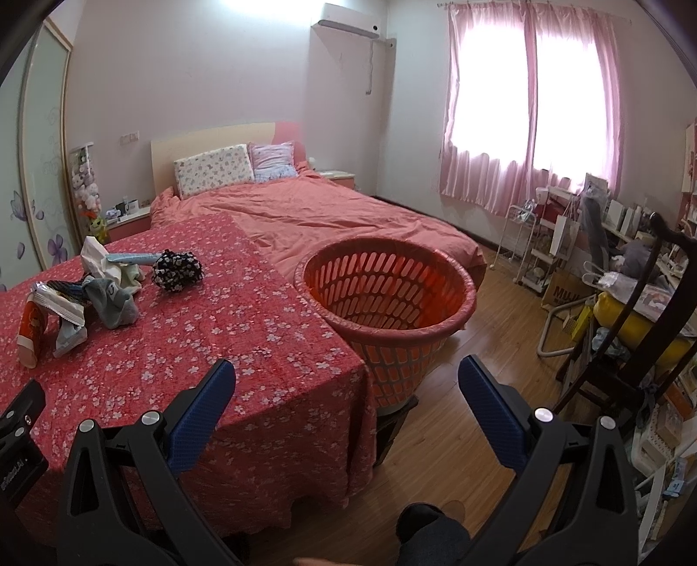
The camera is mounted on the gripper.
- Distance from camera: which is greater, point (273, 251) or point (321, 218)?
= point (321, 218)
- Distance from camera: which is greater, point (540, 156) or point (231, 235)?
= point (540, 156)
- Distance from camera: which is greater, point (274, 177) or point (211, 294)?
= point (274, 177)
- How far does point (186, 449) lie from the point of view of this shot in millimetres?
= 60
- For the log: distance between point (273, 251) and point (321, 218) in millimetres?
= 447
